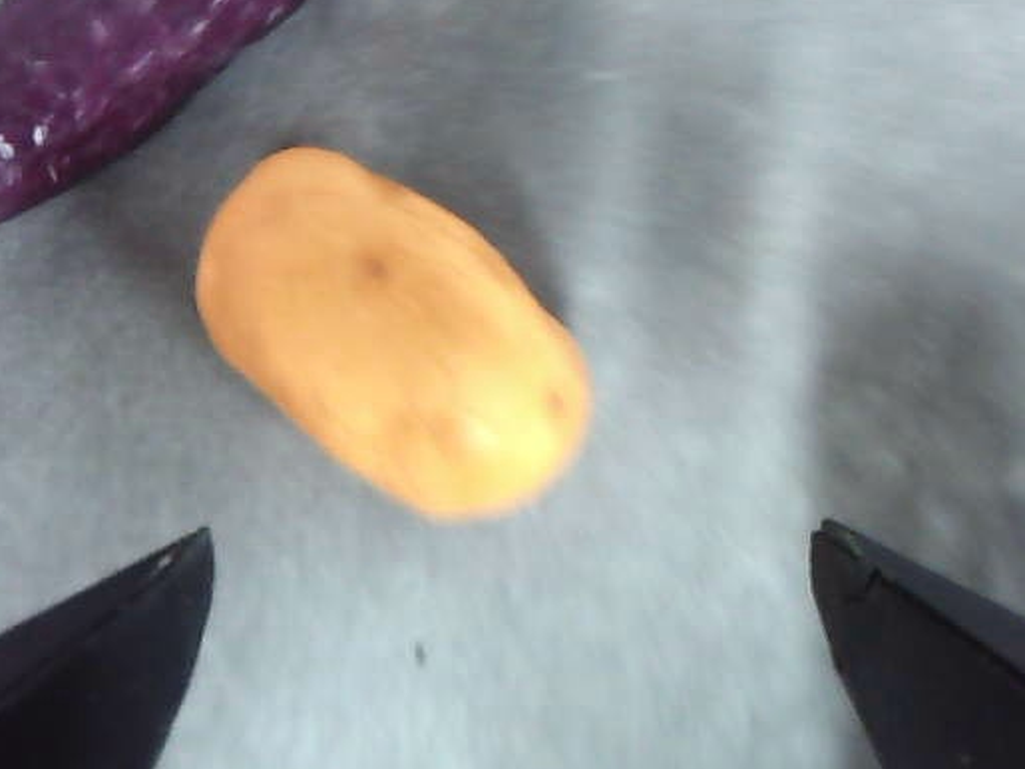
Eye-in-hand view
Could you work out the distance between the potato at pixel (391, 329) and the eggplant at pixel (84, 64)?
[A] 14.7 centimetres
[B] 8.9 centimetres
B
Tell me how long the potato is, end to end.
[A] 9.7 centimetres
[B] 17.8 centimetres
A
How far away from the viewer does the potato sit?
[A] 18.3 centimetres
[B] 68.8 centimetres
[C] 9.5 centimetres
[D] 35.5 centimetres
A
What distance separates the eggplant from the camera?
[A] 19.5 centimetres
[B] 12.5 centimetres
A
How far should the jaws open to grab the potato?
[A] 2.4 centimetres
[B] 5.7 centimetres
[C] 1.6 centimetres
[D] 3.7 centimetres
B
